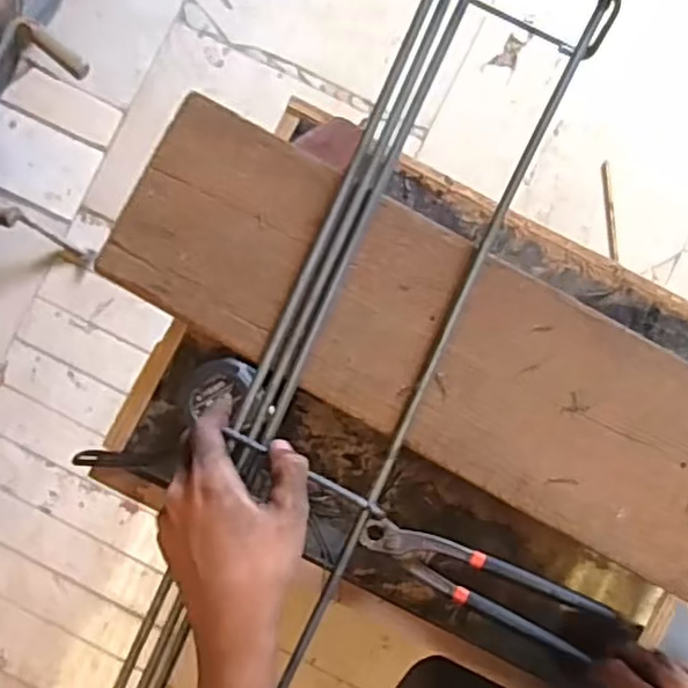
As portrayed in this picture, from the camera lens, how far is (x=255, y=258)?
0.477 m

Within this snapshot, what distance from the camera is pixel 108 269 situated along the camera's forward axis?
0.496m

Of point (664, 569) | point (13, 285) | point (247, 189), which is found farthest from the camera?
point (13, 285)

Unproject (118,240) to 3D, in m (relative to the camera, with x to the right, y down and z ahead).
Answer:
(-0.137, -0.059, 0.494)

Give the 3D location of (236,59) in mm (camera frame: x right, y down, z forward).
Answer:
(-210, -603, 1738)

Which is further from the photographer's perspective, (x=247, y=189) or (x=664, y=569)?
(x=247, y=189)

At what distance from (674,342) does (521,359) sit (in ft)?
0.716

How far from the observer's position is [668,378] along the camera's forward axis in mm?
420

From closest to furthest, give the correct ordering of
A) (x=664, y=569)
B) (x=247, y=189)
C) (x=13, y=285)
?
(x=664, y=569) < (x=247, y=189) < (x=13, y=285)

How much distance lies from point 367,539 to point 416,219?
25.7 centimetres

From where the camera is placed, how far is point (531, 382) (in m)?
0.432

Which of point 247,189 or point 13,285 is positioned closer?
point 247,189

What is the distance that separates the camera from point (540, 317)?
0.438 metres

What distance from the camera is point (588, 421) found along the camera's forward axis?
0.422 m

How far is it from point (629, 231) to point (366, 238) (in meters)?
1.208

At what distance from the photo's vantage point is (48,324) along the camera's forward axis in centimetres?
170.0

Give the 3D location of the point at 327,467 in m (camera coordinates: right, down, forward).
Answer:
(-0.009, 0.111, 0.598)

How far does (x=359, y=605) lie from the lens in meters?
0.576

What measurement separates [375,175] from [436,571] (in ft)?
1.028

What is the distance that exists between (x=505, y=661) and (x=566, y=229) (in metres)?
1.146

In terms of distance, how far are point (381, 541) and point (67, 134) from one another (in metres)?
1.453

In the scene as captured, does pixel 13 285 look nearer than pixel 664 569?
No

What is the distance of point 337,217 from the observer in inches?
18.33
